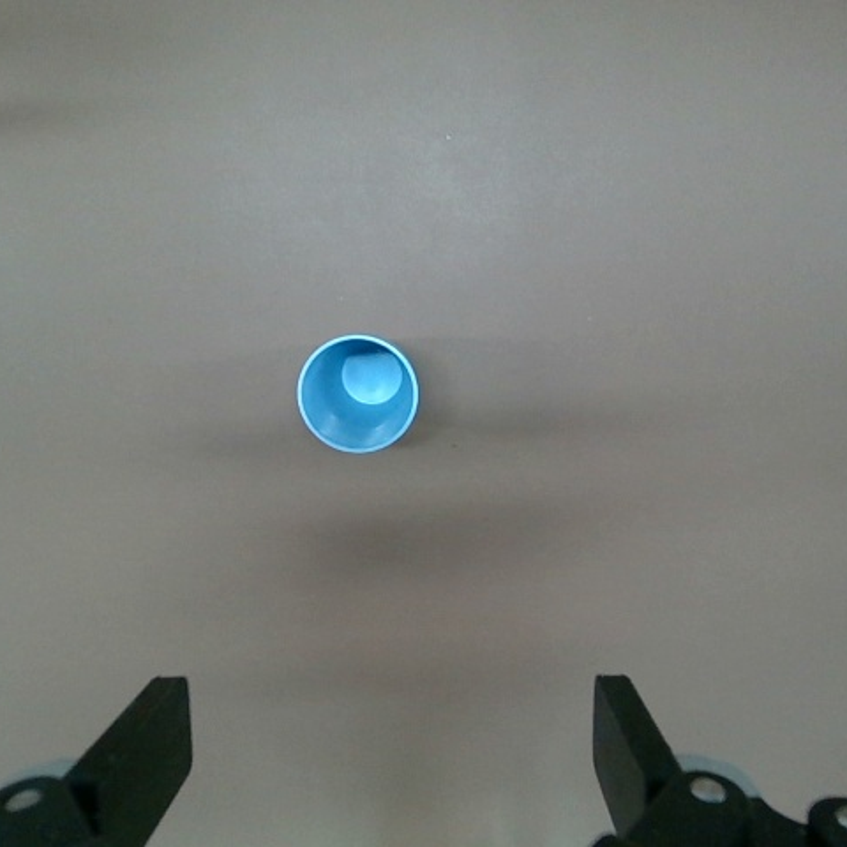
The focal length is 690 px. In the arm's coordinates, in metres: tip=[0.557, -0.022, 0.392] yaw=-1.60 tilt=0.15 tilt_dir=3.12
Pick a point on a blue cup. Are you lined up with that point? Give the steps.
Blue cup: pixel (359, 396)
Going straight down, the gripper lands at: (423, 392)
Gap right in the picture ≈ -0.051 m
Gap up in the picture ≈ 0.001 m
Picture right, in the arm's axes = (cos(yaw), sin(yaw)) = (cos(-1.60), sin(-1.60)) = (-0.029, -1.000)
Picture up, in the arm's axes = (-sin(yaw), cos(yaw)) = (1.000, -0.029)
Move = gap right × picture right + gap up × picture up = -0.051 × (-0.029, -1.000) + 0.001 × (1.000, -0.029) = (0.002, 0.051) m
Target = tip + move = (0.557, -0.022) + (0.002, 0.051) = (0.559, 0.029) m
Distance to move = √(0.002² + 0.051²) = 0.051 m
Lined up (within 0.02 m)? 0.051 ≥ 0.02, so no
